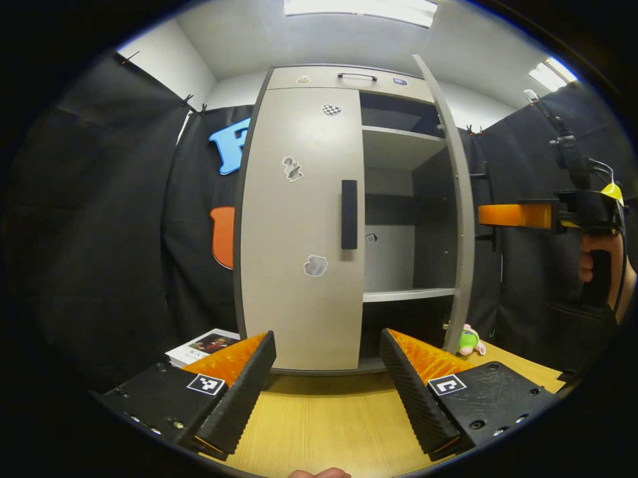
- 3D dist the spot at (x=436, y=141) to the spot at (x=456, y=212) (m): 0.212
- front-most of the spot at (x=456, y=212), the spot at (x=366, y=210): spot at (x=456, y=212)
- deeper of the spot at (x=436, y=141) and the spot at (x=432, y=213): spot at (x=432, y=213)
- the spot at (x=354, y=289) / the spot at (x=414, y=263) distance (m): 0.405
